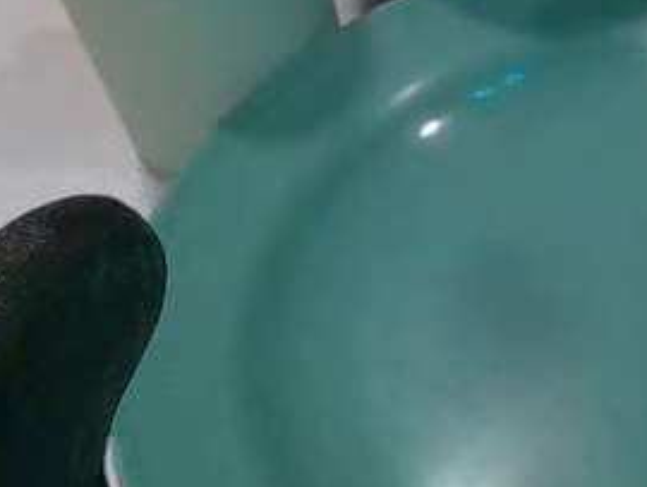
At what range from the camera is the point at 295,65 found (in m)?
0.285

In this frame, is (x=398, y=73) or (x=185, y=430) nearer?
(x=185, y=430)

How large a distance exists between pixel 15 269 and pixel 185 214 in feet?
0.564

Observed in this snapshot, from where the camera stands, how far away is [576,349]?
0.741 ft

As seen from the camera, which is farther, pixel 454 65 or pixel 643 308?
pixel 454 65

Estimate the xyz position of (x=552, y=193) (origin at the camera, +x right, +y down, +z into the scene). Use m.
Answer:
(0.061, -0.013, 0.258)

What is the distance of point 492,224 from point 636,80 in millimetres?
64

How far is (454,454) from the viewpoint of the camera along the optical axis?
0.216 m

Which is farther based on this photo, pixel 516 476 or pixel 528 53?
pixel 528 53

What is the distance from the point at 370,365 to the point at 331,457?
0.027 m

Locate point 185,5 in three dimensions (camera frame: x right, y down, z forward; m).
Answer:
(-0.038, -0.066, 0.272)

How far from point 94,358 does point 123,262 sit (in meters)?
0.010

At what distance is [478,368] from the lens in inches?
9.03

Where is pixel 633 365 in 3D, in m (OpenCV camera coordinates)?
(0.070, 0.027, 0.219)

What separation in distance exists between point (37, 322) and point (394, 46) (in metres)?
0.226

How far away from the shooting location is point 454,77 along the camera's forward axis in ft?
0.951

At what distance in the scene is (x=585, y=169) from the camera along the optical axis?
0.853 ft

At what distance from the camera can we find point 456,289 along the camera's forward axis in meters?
0.246

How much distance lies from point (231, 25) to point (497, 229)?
0.315 ft

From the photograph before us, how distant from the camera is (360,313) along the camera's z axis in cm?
24.7

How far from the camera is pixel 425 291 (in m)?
0.248
